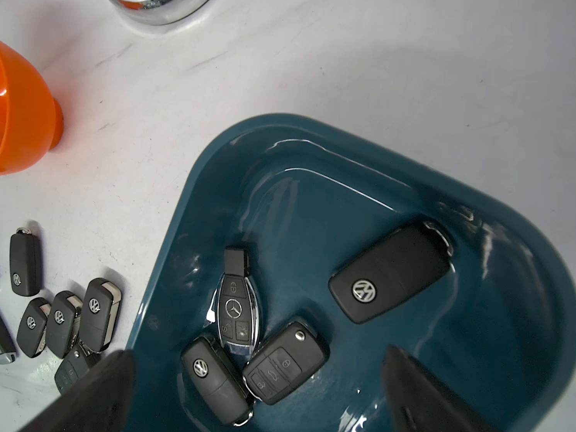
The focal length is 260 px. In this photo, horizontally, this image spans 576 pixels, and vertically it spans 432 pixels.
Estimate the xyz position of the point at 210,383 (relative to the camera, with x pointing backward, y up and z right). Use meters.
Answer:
(-0.192, -0.120, -0.060)

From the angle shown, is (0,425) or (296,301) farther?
(0,425)

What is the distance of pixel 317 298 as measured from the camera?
0.185m

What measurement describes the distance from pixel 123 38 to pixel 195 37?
74 millimetres

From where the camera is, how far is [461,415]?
0.228 ft

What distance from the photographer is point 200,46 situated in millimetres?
194

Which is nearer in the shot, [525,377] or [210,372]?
[525,377]

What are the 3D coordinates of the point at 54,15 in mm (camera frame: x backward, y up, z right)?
(-227, 184, -229)

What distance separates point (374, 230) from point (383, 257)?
21 mm

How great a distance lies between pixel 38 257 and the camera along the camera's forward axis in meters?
0.251

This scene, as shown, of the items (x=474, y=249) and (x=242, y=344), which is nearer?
(x=474, y=249)

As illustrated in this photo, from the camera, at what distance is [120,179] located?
8.73 inches

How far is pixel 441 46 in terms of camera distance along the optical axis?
16.0cm

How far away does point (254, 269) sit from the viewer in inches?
7.65

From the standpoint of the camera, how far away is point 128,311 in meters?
0.231

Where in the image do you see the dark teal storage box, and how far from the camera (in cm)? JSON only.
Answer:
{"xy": [175, 241], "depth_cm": 13.6}

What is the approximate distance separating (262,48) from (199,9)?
0.203 feet

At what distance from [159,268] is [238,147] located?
7.6 cm
